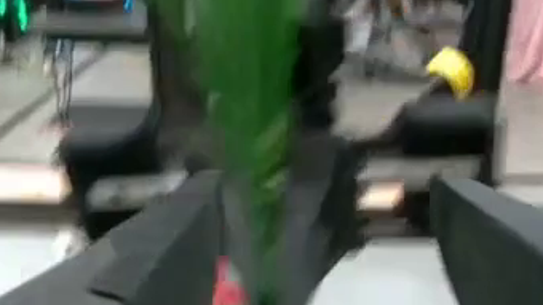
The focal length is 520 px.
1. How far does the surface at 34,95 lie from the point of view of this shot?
141.2 inches
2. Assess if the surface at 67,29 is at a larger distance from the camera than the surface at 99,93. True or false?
false
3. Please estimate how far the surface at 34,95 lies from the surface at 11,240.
128.1 inches
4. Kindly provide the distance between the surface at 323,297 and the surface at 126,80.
134.7 inches
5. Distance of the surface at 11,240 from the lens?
25.8 inches
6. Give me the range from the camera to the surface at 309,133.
8.3 inches
